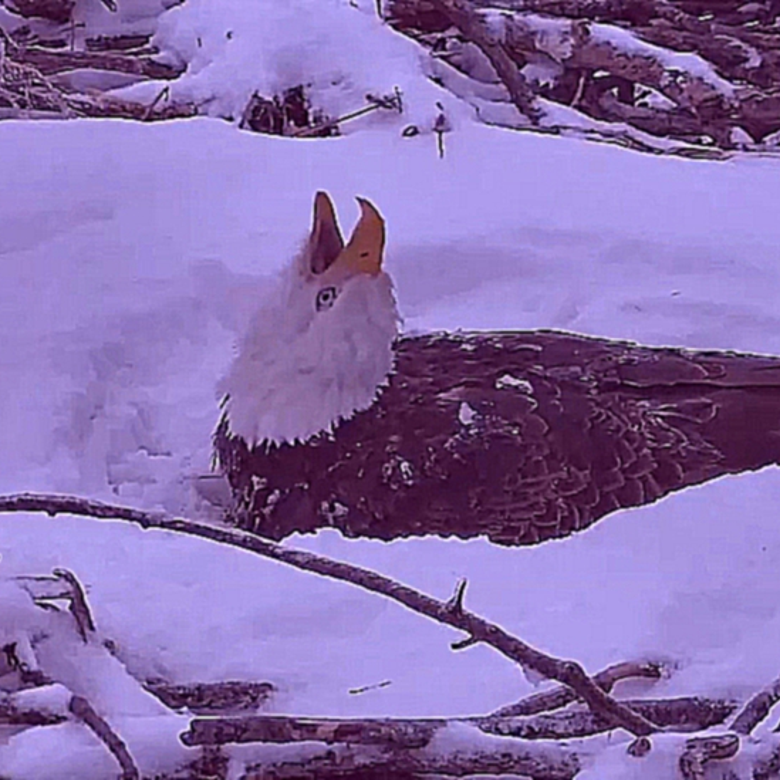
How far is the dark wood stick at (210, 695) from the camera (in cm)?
329.4
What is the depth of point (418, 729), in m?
3.129
